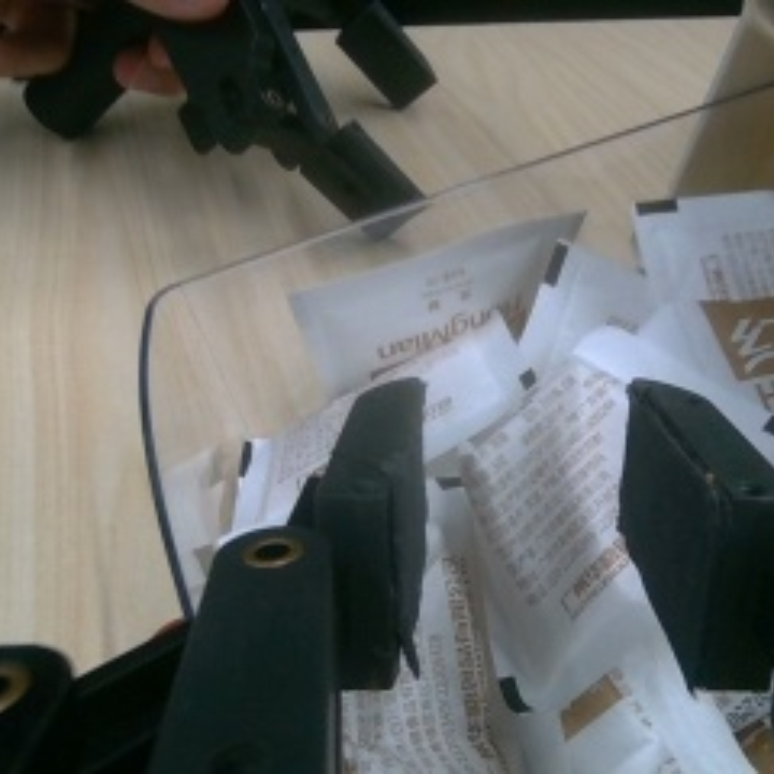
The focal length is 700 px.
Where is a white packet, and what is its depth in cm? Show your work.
Pixel: (391, 314)
Edges: (310, 346), (541, 273)
Apparent size = √((541 - 310)² + (346 - 273)²) = 242 px
Real size ≈ 5.6 cm
Depth = focal length · real size / apparent size = 700 · 5.6 / 242 = 16.2 cm
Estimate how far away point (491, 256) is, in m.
0.159
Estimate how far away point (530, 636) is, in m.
0.108
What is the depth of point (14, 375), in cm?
19.0
